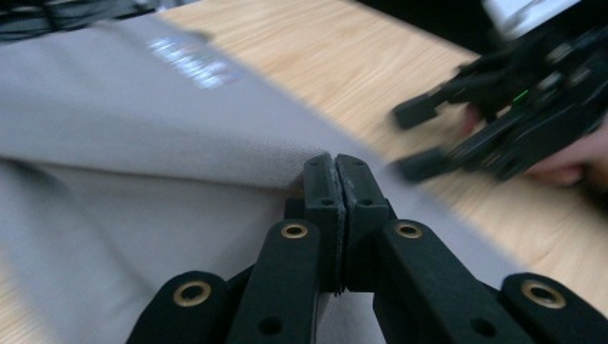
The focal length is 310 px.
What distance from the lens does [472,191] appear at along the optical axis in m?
0.245

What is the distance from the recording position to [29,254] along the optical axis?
0.592ft

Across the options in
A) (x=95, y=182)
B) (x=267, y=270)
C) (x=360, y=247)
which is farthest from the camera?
(x=95, y=182)

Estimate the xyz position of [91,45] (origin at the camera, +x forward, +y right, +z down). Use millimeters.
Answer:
(313, -216, -129)

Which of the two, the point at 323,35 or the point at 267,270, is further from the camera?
the point at 323,35

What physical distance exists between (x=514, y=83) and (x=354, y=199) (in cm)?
18.3

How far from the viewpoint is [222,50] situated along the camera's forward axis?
35.1 centimetres

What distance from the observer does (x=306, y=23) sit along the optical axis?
0.414 m

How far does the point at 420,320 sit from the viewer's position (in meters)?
0.056

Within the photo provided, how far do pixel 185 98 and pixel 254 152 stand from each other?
0.152m

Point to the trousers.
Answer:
(144, 129)

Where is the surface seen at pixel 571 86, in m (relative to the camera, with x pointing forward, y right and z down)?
(0.173, 0.150, -0.048)

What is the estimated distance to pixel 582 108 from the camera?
6.76 inches

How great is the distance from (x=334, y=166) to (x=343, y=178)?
19 millimetres

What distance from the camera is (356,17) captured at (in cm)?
44.0

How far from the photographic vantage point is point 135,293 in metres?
0.173

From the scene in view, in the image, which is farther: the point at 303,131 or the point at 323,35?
the point at 323,35

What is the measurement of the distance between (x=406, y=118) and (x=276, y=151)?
155mm
